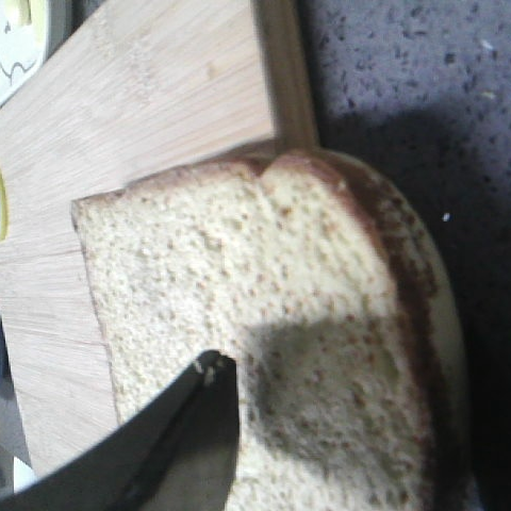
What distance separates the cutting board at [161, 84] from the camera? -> About 0.173 m
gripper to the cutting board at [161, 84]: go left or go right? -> Left
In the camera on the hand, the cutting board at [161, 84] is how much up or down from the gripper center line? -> 0.059 m up
